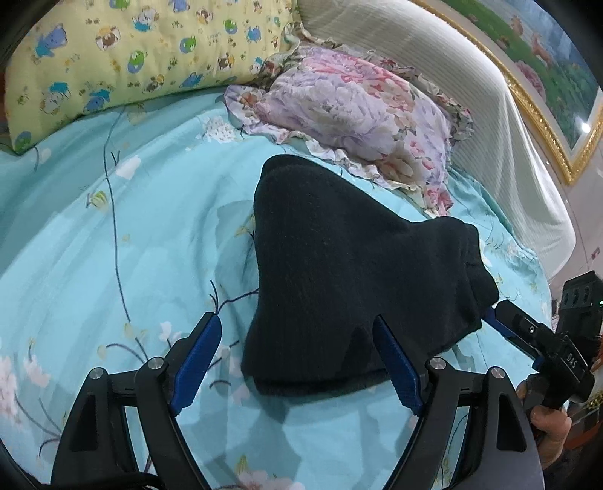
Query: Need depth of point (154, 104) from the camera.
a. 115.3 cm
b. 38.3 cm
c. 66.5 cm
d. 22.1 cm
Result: d
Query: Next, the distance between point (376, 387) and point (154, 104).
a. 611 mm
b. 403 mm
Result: b
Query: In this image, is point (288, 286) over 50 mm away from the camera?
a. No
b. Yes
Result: b
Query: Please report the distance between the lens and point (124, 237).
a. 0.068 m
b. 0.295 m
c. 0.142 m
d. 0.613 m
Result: c
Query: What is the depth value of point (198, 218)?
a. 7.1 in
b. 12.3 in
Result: a
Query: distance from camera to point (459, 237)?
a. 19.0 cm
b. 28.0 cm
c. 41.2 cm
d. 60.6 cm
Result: a
